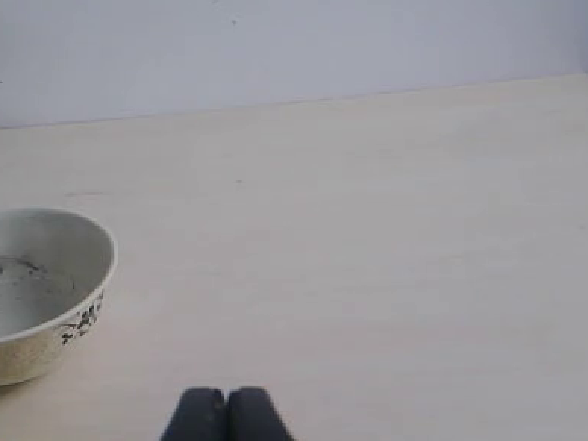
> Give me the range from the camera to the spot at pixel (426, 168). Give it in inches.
roughly 23.6 in
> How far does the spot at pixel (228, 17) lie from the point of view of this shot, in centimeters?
roughly 66.7 cm
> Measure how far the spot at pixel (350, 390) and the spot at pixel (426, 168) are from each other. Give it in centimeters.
roughly 25.8 cm
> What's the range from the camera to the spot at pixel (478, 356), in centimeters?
roughly 41.0 cm
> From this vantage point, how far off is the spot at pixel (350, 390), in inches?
roughly 15.2 in
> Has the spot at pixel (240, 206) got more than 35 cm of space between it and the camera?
yes
